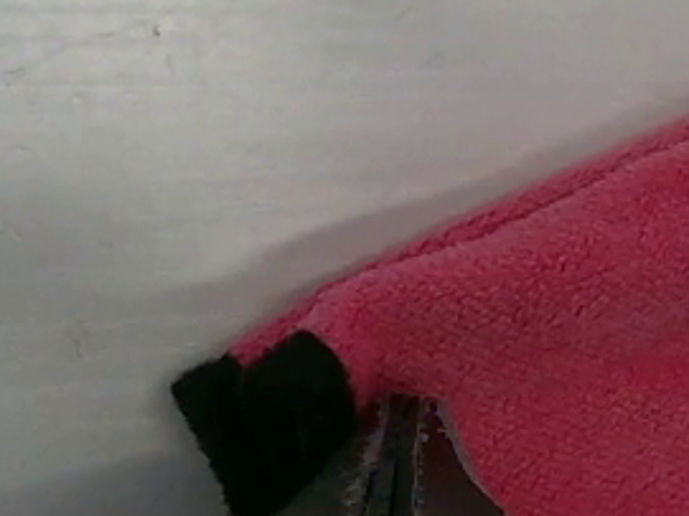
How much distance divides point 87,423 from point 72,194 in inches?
1.25

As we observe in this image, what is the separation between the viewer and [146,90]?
0.464 feet

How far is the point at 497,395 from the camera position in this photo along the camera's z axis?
0.501 feet

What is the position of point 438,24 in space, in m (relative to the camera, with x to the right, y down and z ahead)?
(0.015, -0.037, 0.156)

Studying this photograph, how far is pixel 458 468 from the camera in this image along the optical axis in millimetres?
112

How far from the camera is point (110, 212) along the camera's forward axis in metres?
0.14

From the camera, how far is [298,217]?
0.495 feet

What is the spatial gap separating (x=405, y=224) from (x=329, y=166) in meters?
0.02

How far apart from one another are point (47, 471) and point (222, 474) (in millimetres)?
24

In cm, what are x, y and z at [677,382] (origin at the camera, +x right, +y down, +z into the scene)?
(5.7, 2.1, 16.4)

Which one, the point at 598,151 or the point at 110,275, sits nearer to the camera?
the point at 110,275

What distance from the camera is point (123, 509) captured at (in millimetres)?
146

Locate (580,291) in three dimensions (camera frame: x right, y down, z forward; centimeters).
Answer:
(3.7, 0.5, 15.1)

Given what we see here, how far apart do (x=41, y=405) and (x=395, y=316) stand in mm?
50

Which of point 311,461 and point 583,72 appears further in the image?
point 583,72

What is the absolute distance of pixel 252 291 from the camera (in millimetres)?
149

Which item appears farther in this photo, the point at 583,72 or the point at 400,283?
the point at 583,72

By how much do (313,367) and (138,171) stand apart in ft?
0.12

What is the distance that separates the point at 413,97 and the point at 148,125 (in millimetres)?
41

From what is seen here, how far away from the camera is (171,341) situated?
0.15 m

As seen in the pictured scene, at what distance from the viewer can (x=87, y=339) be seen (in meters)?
0.14
